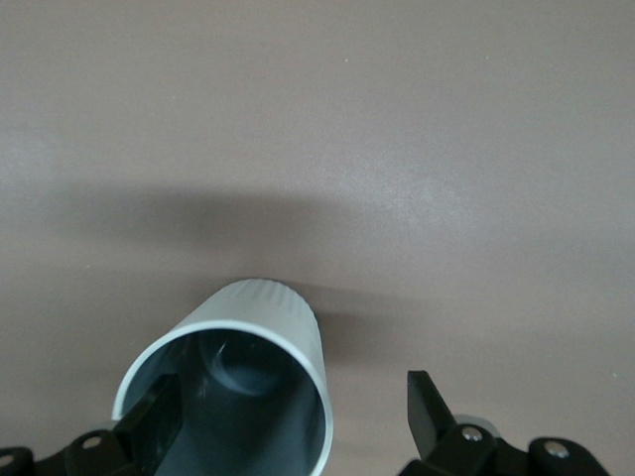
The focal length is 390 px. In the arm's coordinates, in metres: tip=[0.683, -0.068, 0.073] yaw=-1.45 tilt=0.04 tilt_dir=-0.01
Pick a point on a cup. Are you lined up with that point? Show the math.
Cup: at (232, 397)
Going straight down, the gripper lands at: (300, 327)
Offset right in the image ≈ -0.039 m
Offset up in the image ≈ -0.034 m
Image right, in the arm's axes = (cos(yaw), sin(yaw)) = (cos(-1.45), sin(-1.45)) = (0.121, -0.993)
Image up, in the arm's axes = (-sin(yaw), cos(yaw)) = (0.993, 0.121)
Move = offset right * image right + offset up * image up = -0.039 * (0.121, -0.993) + (-0.034) * (0.993, 0.121) = (-0.038, 0.035) m
Goal = tip + move = (0.683, -0.068) + (-0.038, 0.035) = (0.645, -0.033) m
Length of the move = sqrt((-0.038)^2 + 0.035^2) = 0.052 m
Lined up (within 0.02 m)? 0.052 >= 0.02, so no
